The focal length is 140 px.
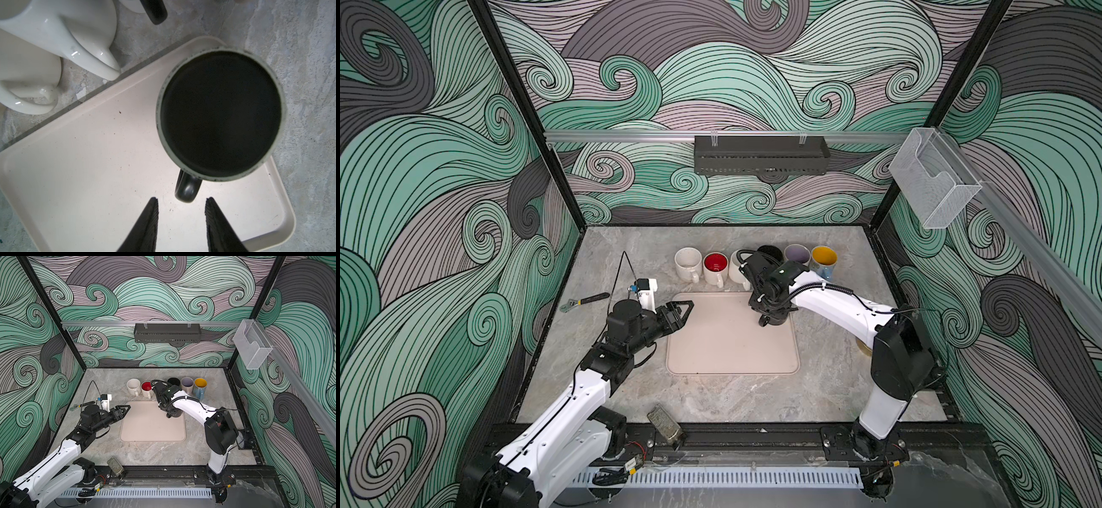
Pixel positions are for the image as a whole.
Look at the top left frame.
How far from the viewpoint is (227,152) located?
87mm

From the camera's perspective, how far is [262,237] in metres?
0.186

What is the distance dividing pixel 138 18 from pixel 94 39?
6.1 cm

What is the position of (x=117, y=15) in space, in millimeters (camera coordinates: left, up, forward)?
(63, 131, 185)

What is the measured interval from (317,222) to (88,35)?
35.1 centimetres

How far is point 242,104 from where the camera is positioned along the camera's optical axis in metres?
0.081

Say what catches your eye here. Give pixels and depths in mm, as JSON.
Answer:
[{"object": "black mug", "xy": [221, 113], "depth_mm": 84}, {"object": "beige tray", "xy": [93, 174], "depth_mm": 224}]

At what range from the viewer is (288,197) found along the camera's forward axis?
169 millimetres

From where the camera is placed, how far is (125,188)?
218 mm

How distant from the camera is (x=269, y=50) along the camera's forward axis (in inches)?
6.13

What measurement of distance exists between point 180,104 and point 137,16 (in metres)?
0.153

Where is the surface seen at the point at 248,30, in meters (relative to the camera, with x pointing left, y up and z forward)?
(-0.095, 0.105, 0.157)

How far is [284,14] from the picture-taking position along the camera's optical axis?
14.7cm

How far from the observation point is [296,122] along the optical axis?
0.162m

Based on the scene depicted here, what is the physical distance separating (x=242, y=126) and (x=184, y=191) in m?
0.067

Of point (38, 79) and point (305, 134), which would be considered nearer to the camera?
point (305, 134)

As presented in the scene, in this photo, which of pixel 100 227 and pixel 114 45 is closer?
pixel 114 45

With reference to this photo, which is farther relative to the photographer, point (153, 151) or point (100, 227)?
point (100, 227)
